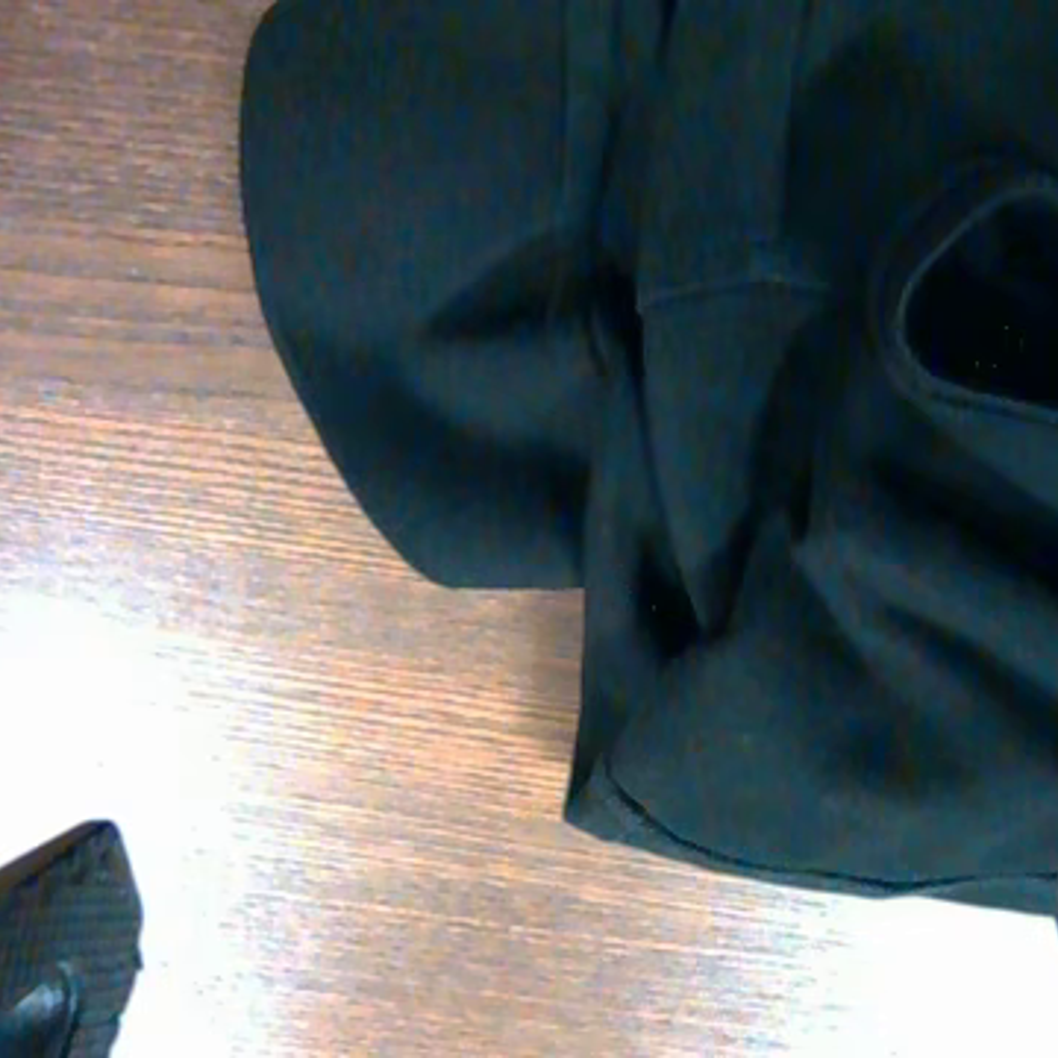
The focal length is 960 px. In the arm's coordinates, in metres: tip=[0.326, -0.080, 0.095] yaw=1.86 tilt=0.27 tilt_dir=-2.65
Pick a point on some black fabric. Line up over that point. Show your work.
Black fabric: pixel (944, 336)
Going straight down, the gripper lands at: (624, 631)
Error right in the image ~ 0.049 m
Error up in the image ~ 0.054 m
Image right, in the arm's axes = (cos(yaw), sin(yaw)) = (cos(1.86), sin(1.86)) = (-0.285, 0.958)
Image up, in the arm's axes = (-sin(yaw), cos(yaw)) = (-0.958, -0.285)
Move = error right * image right + error up * image up = 0.049 * (-0.285, 0.958) + 0.054 * (-0.958, -0.285) = (-0.066, 0.032) m
Goal = tip + move = (0.326, -0.080) + (-0.066, 0.032) = (0.260, -0.048) m
Distance to move = sqrt((-0.066)**2 + 0.032**2) = 0.073 m
Lined up already (within 0.02 m)? 0.073 >= 0.02, so no
